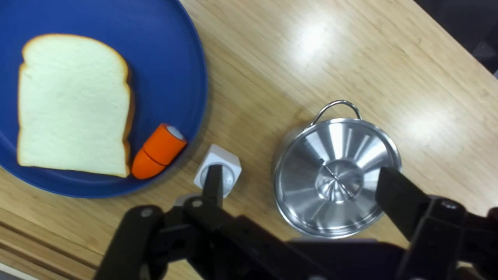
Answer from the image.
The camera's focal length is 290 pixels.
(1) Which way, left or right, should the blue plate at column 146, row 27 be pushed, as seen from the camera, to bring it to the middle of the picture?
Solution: Right.
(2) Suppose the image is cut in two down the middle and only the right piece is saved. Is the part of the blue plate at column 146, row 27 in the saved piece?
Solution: No.
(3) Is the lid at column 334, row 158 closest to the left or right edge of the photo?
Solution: Right.
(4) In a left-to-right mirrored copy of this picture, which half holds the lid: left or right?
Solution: Left.
